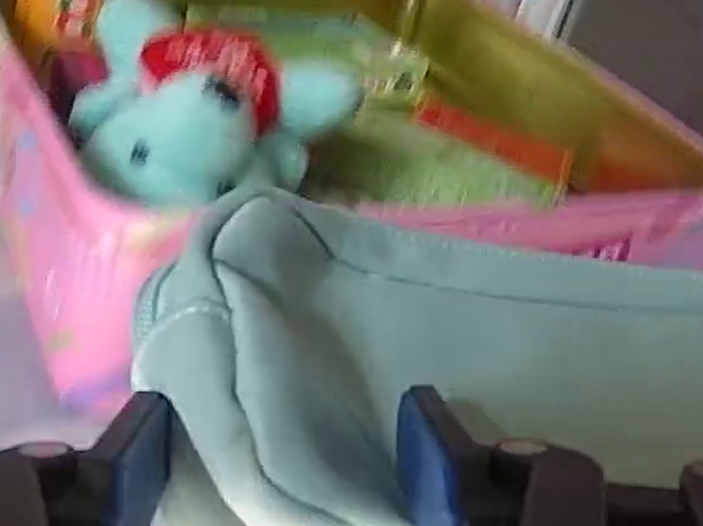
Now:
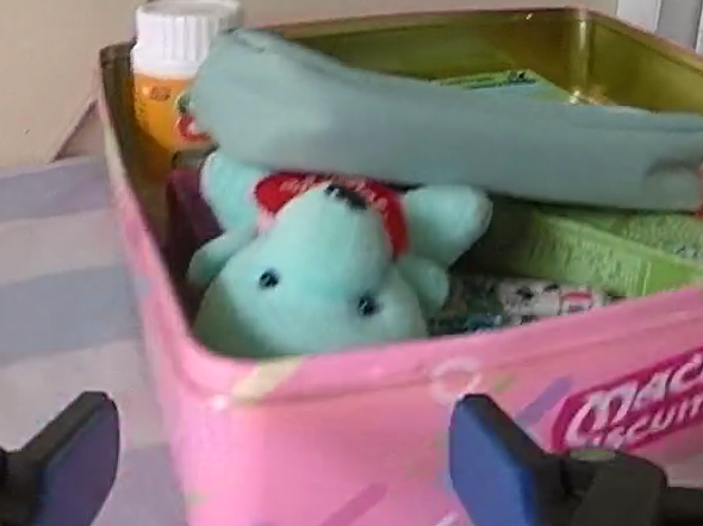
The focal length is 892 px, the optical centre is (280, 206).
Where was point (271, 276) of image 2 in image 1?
[141, 152]
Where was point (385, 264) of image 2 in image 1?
[248, 151]
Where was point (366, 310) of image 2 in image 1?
[226, 193]
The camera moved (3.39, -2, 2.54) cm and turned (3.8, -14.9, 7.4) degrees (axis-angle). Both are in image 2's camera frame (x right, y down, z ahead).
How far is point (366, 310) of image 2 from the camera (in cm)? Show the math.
Match in image 1: (226, 193)
Lens distortion: small
With the camera's turn undone = (226, 193) rotated by (-3.8, 14.9, -7.4) degrees = (463, 245)
Parallax in x = 463 − 366 = 97 px
Pixels from centre = 463 − 280 = 183 px
Depth = (focal length × move right − pixels from centre × move ahead) / parallax = (892 × 3.39 − 183 × 2.54) / 97 = (3023.88 − 464.82) / 97 = 2559.06 / 97 = 26.4 cm
